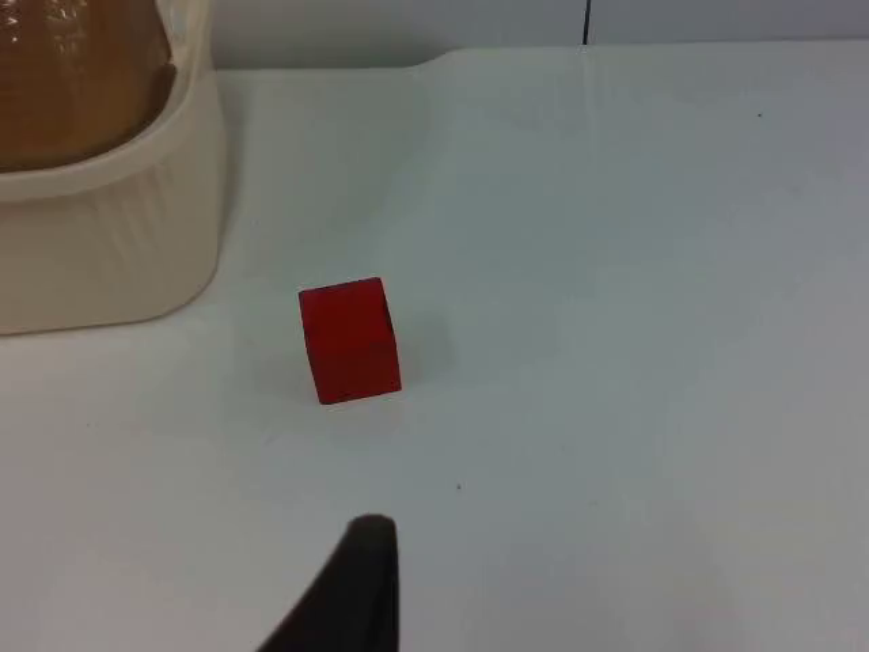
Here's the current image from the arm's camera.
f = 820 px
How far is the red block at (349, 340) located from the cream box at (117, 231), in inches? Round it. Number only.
6
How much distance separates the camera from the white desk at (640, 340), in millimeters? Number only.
505
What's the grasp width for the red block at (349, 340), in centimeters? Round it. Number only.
5
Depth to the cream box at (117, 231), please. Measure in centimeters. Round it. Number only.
47
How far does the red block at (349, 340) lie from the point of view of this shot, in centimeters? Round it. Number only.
45
